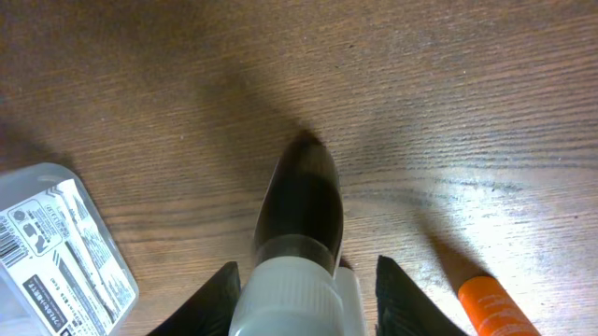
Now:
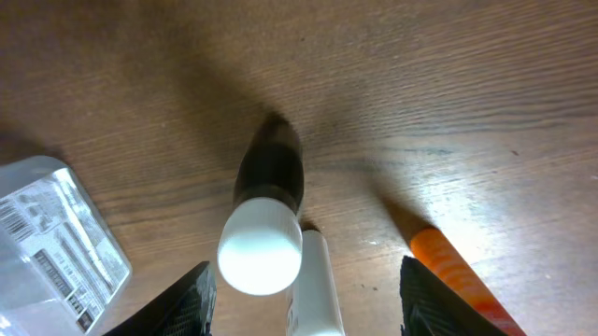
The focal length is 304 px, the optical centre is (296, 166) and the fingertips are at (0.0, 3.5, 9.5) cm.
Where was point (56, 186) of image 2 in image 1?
[60, 199]
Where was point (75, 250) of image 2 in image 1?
[74, 274]
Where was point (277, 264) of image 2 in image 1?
out of view
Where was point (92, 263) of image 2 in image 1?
[93, 288]
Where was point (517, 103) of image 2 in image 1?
out of view
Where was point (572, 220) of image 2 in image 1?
out of view
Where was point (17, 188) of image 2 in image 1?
[14, 202]
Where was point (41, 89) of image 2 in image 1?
[53, 89]
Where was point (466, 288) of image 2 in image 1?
out of view
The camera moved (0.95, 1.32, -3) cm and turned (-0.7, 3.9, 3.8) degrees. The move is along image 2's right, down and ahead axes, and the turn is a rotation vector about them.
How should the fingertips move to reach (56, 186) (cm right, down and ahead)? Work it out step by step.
Same point in image 1: (60, 199)
Lens distortion: small
With the camera's turn undone = (60, 199) rotated by (0.7, -3.9, -3.8) degrees = (28, 214)
Parallax in x = 28 − 56 = -28 px
Pixels from centre = 28 − 296 = -268 px
Depth = (focal length × move right − pixels from centre × move ahead) ÷ parallax = (304 × 0.95 − (-268) × (-3)) ÷ (-28) = (288.8 − 804) ÷ (-28) = -515.2 ÷ (-28) = 18.4 cm
Right of the camera ≈ -14.7 cm
Down from the camera ≈ 1.2 cm
From the fingertips = (right, down, depth) − fingertips = (-14.7, 1.2, 18.4) − (0.0, 3.5, 9.5) = (-14.7, -2.3, 8.9) cm
Would the fingertips close on that exact spot? no
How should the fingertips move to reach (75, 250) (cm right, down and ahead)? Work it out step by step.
Same point in image 1: (74, 274)
Lens distortion: small
With the camera's turn undone = (74, 274) rotated by (0.7, -3.9, -3.8) degrees = (50, 291)
Parallax in y = 291 − 250 = 41 px
Pixels from centre = 291 − 166 = 125 px
Depth = (focal length × move down − pixels from centre × move ahead) ÷ parallax = (304 × 1.32 − 125 × (-3)) ÷ 41 = (401.28 − (-375)) ÷ 41 = 776.28 ÷ 41 = 18.9 cm
Right of the camera ≈ -13.9 cm
Down from the camera ≈ 5.3 cm
From the fingertips = (right, down, depth) − fingertips = (-13.9, 5.3, 18.9) − (0.0, 3.5, 9.5) = (-13.9, 1.8, 9.4) cm
Would the fingertips close on that exact spot? no
